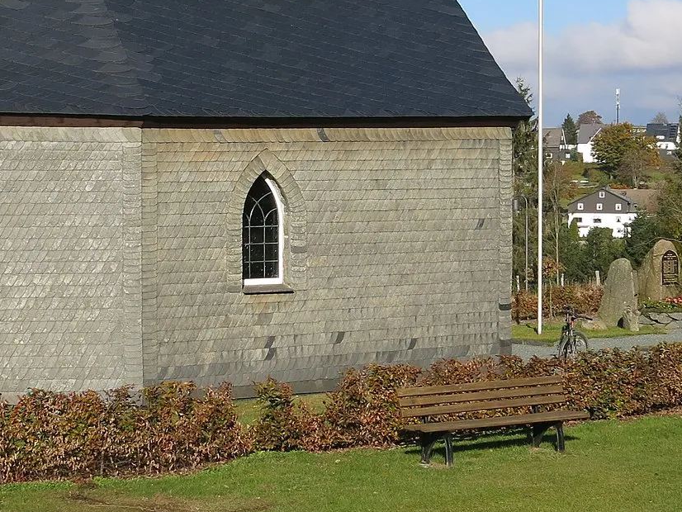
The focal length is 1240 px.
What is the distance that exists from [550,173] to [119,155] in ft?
130

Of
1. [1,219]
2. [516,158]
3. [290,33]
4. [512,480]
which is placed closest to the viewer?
[512,480]

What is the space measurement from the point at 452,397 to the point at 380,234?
6384 millimetres

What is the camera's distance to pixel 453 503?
48.1ft

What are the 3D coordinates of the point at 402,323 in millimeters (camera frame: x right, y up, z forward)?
(1119, -1233, 23324)

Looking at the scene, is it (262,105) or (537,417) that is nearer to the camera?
(537,417)

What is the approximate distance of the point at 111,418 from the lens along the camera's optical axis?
16208 mm

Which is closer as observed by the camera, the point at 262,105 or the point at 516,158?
the point at 262,105

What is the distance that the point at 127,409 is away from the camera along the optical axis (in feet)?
53.9

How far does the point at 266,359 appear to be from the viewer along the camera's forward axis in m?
21.8

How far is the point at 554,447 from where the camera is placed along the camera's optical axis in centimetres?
1770

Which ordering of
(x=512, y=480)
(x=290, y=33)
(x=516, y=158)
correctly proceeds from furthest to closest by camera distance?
(x=516, y=158) > (x=290, y=33) > (x=512, y=480)

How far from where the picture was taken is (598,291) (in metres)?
35.6

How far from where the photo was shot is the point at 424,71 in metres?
24.0

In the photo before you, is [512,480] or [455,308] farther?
[455,308]

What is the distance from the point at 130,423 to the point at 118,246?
188 inches

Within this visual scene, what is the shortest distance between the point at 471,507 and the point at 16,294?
8.72 meters

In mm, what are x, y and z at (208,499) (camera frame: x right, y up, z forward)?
(-1609, -2924, 15075)

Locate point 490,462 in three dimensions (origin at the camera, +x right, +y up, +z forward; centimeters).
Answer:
(194, -271, 1678)

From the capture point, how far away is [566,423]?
743 inches

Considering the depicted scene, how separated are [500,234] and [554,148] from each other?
4258 centimetres

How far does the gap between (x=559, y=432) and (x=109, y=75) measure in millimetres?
9234

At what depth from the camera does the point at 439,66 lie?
24.3 m
